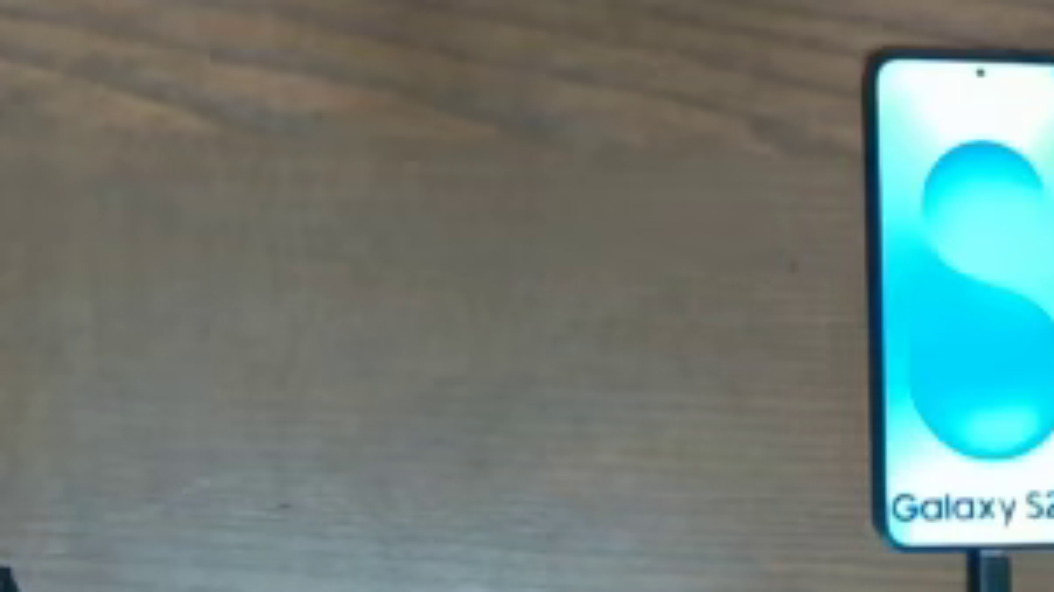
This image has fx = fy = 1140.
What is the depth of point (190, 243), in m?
0.339
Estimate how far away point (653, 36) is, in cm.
36.6
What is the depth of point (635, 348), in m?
0.354
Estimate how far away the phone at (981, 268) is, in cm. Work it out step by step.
True size: about 15.6 cm
Edges: (975, 54), (991, 545)
Size in pixels = sqrt((991 - 975)^2 + (545 - 54)^2) = 491 px
Distance from the camera = focal length * true size / size in pixels = 1140 * 15.6 / 491 = 36.2 cm
